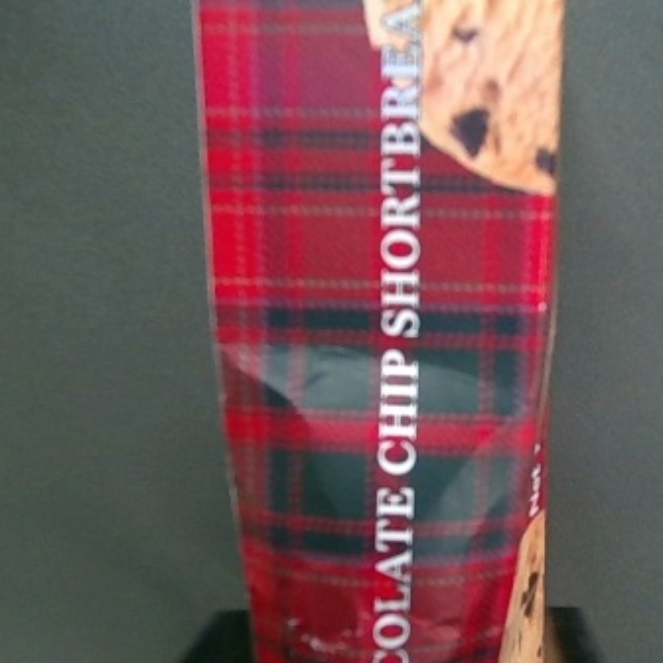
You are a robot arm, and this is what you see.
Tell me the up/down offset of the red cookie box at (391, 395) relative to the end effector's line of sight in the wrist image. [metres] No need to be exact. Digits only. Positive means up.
0.06
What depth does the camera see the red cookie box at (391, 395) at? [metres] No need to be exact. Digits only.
0.09
